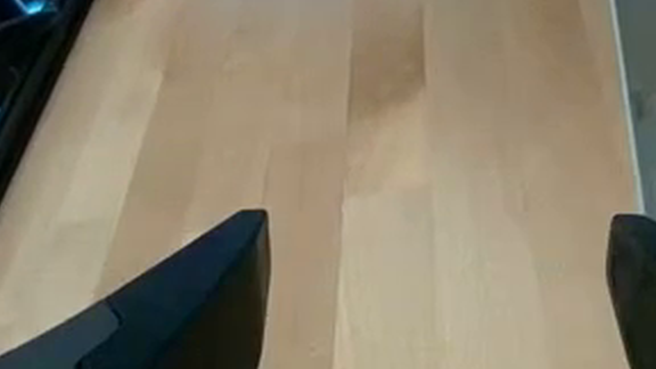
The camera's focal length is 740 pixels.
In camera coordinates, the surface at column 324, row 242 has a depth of 38 centimetres.
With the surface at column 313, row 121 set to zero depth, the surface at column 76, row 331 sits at -36 centimetres.
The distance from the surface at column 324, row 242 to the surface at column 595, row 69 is 17 centimetres.
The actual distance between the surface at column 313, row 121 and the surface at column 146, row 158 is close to 11 centimetres.
